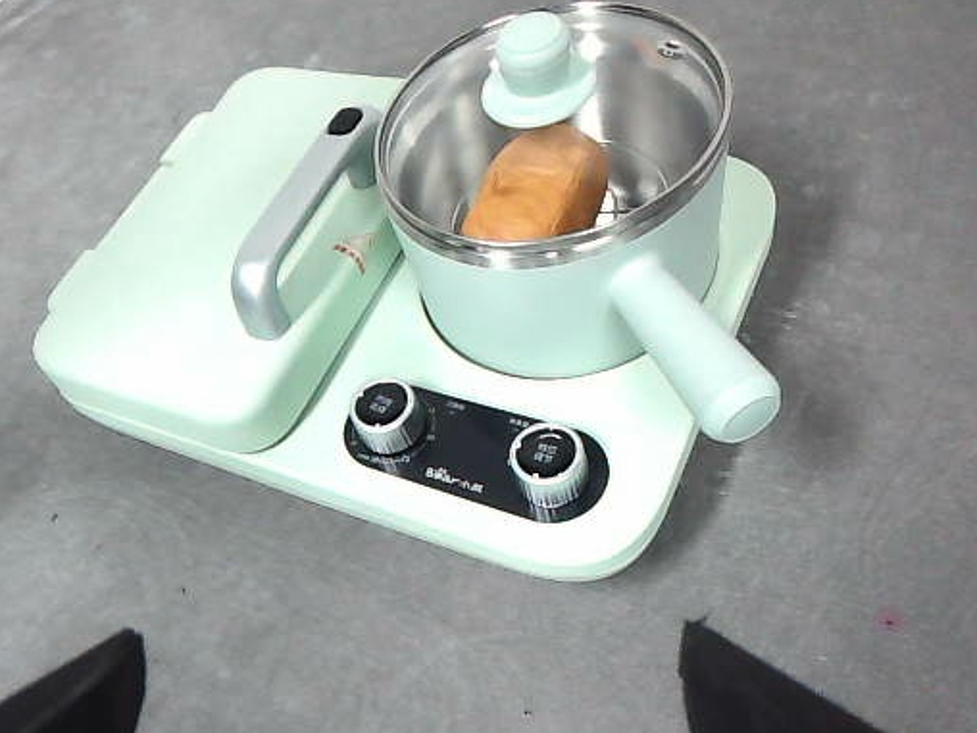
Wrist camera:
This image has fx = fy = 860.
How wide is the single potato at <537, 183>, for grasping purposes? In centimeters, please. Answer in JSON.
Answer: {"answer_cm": 5.2}
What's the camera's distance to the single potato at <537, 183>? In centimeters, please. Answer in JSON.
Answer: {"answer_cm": 37.4}
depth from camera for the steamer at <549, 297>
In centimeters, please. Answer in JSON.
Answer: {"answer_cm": 36.8}
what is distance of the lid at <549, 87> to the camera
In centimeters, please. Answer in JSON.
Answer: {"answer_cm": 35.3}
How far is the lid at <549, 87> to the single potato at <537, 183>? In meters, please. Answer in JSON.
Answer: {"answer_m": 0.039}
